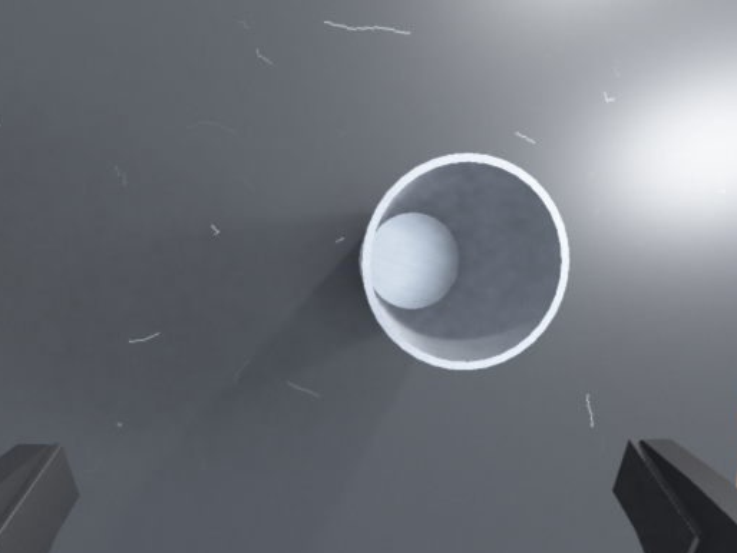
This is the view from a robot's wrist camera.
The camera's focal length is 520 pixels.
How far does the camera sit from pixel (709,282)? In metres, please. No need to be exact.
That's 0.32 m.
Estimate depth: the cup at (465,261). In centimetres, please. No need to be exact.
I'd estimate 28 cm.
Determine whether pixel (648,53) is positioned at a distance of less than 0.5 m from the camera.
yes
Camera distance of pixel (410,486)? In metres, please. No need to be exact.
About 0.29 m.
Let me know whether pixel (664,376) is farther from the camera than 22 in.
no
